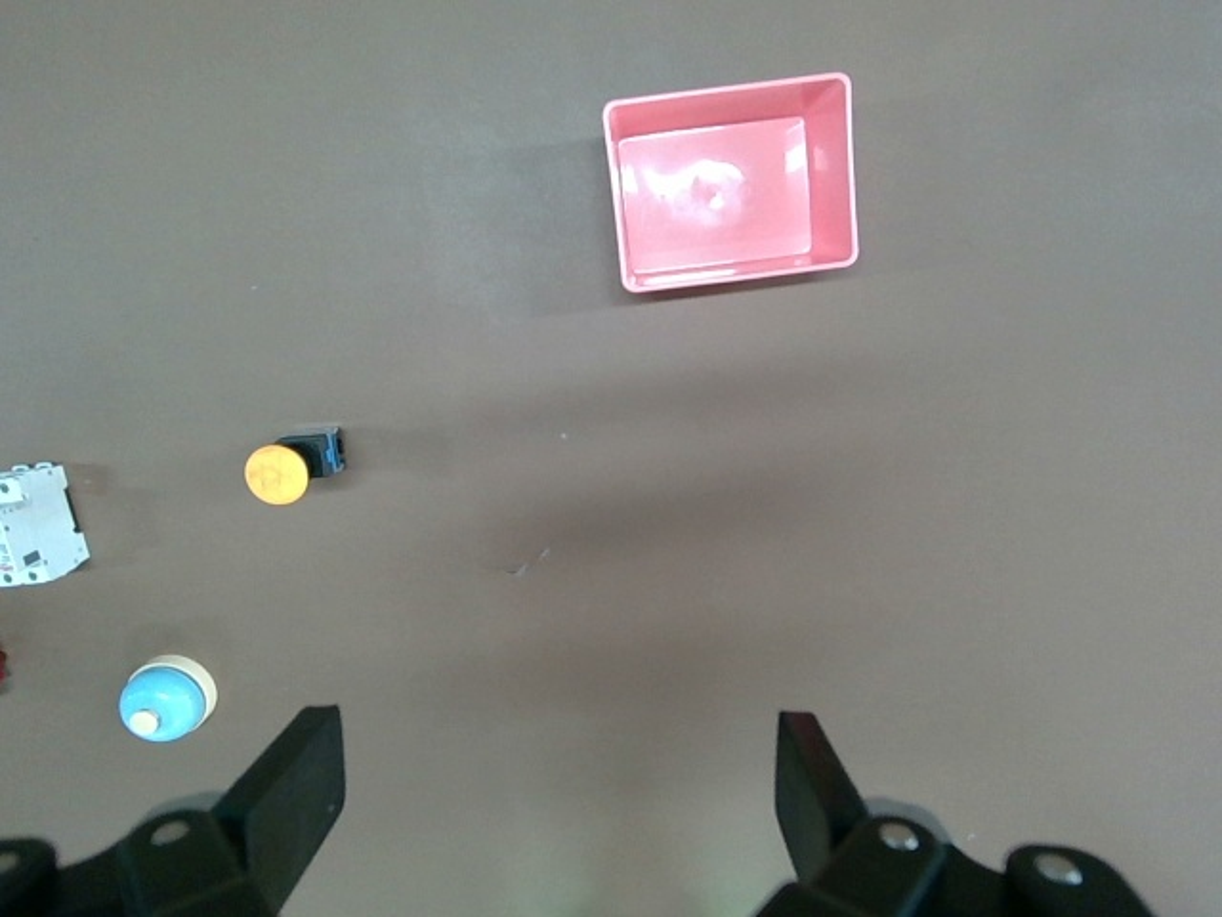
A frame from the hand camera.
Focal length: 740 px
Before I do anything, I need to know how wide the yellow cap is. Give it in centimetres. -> 3.9 cm
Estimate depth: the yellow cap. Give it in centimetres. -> 46.3 cm
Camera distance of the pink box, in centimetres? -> 49.6 cm
